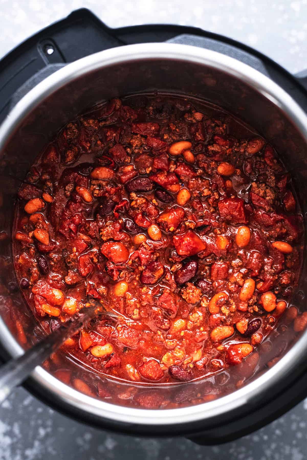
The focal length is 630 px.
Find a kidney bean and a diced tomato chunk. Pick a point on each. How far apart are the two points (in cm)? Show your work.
Kidney bean: pixel (139, 185), depth: about 43.1 cm
Diced tomato chunk: pixel (188, 243), depth: about 42.8 cm
Difference in the image plane: about 5.2 cm
Depth difference = 43.1 - 42.8 = 0.3 cm
Distance = sqrt(difference in the image plane^2 + depth difference^2) = sqrt(5.2^2 + 0.3^2) = 5.2 cm
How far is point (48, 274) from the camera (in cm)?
44.1
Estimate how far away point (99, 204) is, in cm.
43.8
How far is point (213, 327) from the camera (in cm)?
43.7
